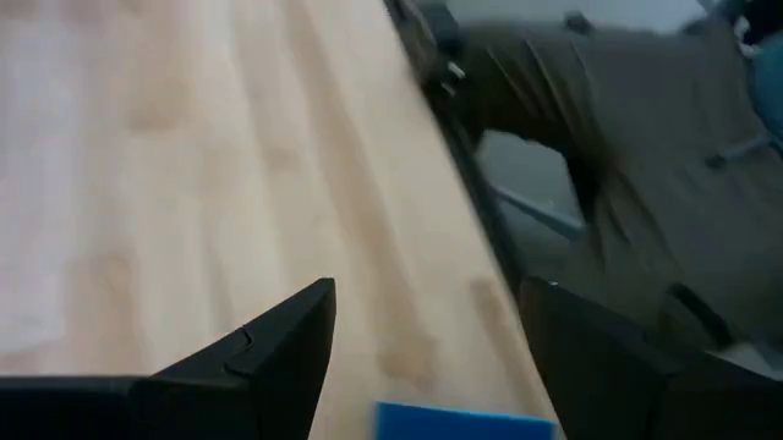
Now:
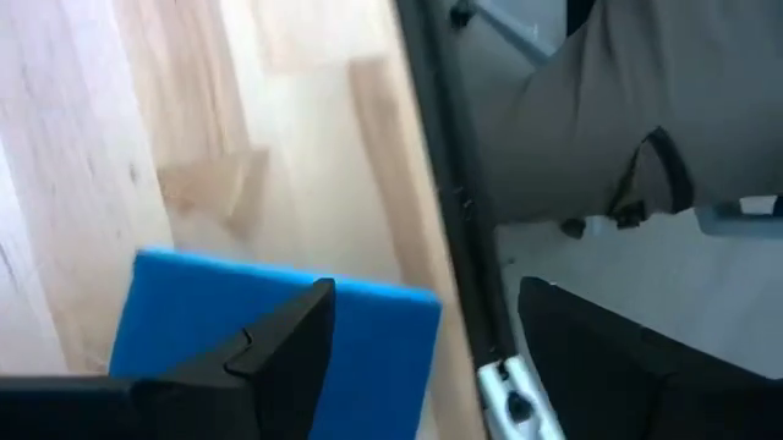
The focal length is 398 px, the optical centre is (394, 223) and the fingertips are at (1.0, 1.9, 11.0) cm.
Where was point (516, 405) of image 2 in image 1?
out of view
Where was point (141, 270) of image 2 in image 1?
[381, 413]
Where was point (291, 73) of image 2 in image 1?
[442, 294]
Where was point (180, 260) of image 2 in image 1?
[401, 405]
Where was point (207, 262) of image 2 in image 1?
[415, 405]
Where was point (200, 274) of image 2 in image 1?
[414, 414]
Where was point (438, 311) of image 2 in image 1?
[548, 427]
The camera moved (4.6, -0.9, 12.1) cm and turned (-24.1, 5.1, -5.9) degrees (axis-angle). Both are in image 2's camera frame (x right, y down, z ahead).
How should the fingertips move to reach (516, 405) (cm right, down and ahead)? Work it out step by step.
Same point in image 1: out of view, so can't triangulate
Depth by eye ≈ 15.4 cm
Right of the camera = (x - centre x) · depth / focal length = (516 - 394) · 15.4 / 398 = 4.7 cm
Down from the camera = (y - centre y) · depth / focal length = (405 - 223) · 15.4 / 398 = 7.0 cm
Offset = (right, down, depth) - fingertips = (4.7, 7.0, 15.4) - (1.0, 1.9, 11.0) = (3.7, 5.1, 4.4) cm
If I closed now, would that point be between the fingertips? no
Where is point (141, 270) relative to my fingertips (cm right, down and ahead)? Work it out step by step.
Same point in image 1: (381, 413)
Lens distortion: small
Without the rotation = (381, 413) rotated by (24.1, -5.1, 5.9) degrees = (338, 230)
Disparity in x = 338 - 141 = 197 px
Pixels from centre = 338 - 394 = -56 px
Depth = (focal length · move right - pixels from centre · move ahead) / disparity = (398 · 4.6 - (-56) · 12.1) / 197 = (1830.8 - (-677.6)) / 197 = 2508.4 / 197 = 12.7 cm
Right of the camera = (x - centre x) · depth / focal length = (141 - 394) · 12.7 / 398 = -8.1 cm
Down from the camera = (y - centre y) · depth / focal length = (270 - 223) · 12.7 / 398 = 1.5 cm
Offset = (right, down, depth) - fingertips = (-8.1, 1.5, 12.7) - (1.0, 1.9, 11.0) = (-9.1, -0.4, 1.7) cm
If I closed now, would that point be between the fingertips? no
